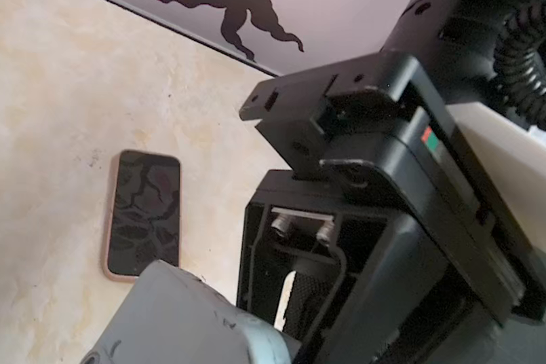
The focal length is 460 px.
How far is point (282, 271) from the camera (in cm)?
14.8
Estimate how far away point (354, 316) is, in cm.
10.7
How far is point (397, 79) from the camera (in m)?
0.106
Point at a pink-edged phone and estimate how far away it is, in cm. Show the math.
Pixel: (143, 213)
Edge pixels: (107, 214), (180, 219)
Size in the image = sqrt((180 - 107)**2 + (219 - 214)**2) = 73 px
Physical size ~ 7.5 cm
Depth = focal length * physical size / size in the image = 460 * 7.5 / 73 = 47.3 cm
